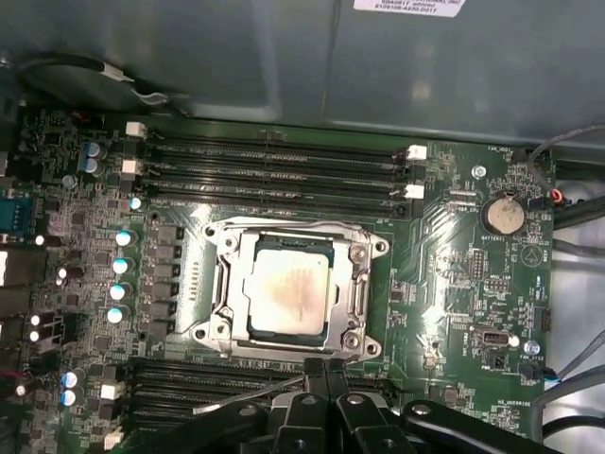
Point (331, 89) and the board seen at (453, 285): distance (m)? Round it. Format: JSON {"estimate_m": 0.12}
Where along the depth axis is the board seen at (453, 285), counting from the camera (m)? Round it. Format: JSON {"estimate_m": 0.21}
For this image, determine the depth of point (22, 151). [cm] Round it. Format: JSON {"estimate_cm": 20}
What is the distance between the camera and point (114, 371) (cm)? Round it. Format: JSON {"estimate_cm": 18}
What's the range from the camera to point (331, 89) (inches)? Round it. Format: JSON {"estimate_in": 6}
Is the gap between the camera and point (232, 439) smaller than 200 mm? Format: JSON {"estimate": true}
